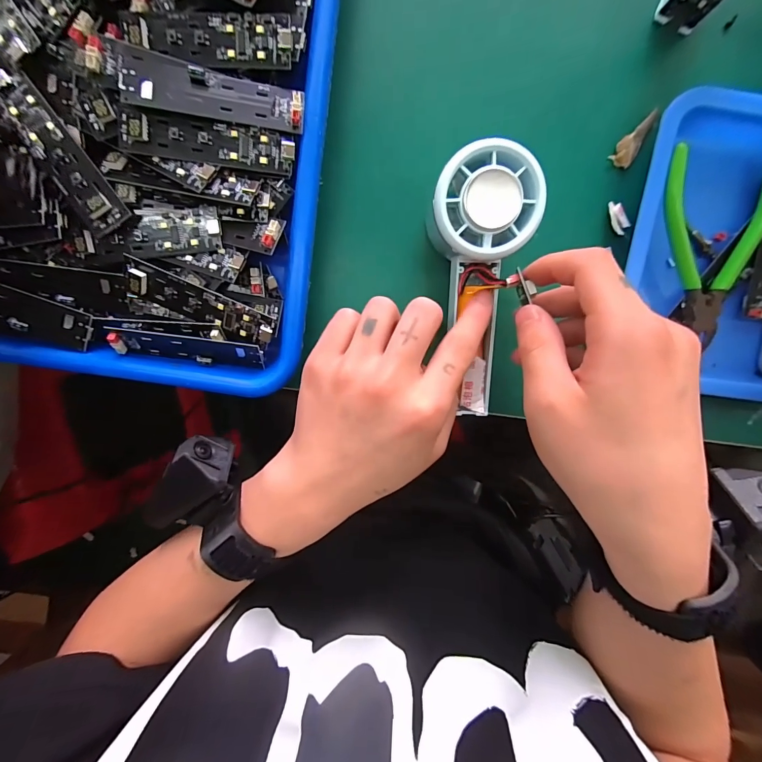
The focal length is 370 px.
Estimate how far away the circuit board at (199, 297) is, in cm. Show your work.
Opposite edges: (127, 273), (272, 337)
True size ≈ 9.4 cm
Apparent size = √((272 − 127)² + (337 − 273)²) = 158 px
Distance from the camera = focal length × true size ÷ apparent size = 370 × 9.4 ÷ 158 = 22.0 cm
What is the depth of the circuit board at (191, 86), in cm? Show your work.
Opposite edges: (104, 68), (303, 123)
True size ≈ 11.1 cm
Apparent size = √((303 − 104)² + (123 − 68)²) = 206 px
Distance from the camera = focal length × true size ÷ apparent size = 370 × 11.1 ÷ 206 = 19.9 cm
